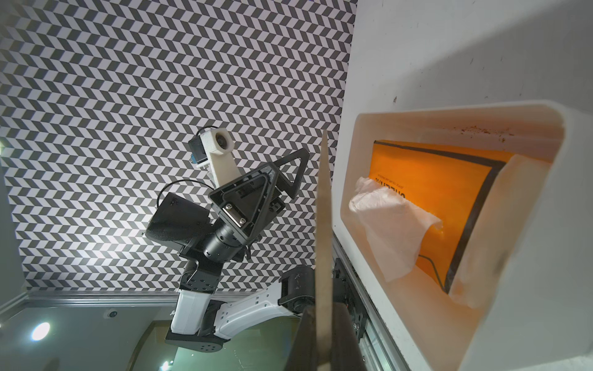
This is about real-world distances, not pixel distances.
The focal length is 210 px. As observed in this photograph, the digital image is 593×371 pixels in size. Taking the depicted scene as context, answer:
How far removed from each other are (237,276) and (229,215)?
22.73 inches

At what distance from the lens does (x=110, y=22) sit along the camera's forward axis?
19.10 inches

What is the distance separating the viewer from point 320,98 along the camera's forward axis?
62.4 centimetres

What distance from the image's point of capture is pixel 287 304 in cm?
39.6

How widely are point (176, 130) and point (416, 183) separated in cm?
62.6

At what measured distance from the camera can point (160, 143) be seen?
566 mm

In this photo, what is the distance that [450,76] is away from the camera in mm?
216

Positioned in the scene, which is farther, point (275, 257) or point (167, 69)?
point (275, 257)

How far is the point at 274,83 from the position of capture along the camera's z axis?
0.589 meters

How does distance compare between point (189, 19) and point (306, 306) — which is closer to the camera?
point (306, 306)

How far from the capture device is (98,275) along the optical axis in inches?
24.25

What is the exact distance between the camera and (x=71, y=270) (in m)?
0.595

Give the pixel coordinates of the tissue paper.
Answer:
(391, 221)

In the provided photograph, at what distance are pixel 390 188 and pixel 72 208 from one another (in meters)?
0.811

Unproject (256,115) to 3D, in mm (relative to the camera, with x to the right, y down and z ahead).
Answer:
(-153, -209, 599)

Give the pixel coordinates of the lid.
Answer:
[323, 209]

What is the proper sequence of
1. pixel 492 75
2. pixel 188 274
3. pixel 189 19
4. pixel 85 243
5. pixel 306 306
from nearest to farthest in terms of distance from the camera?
pixel 492 75 < pixel 188 274 < pixel 306 306 < pixel 189 19 < pixel 85 243

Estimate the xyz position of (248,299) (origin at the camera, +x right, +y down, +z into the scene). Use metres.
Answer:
(-0.127, 0.205, 0.429)

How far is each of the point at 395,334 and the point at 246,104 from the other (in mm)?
592
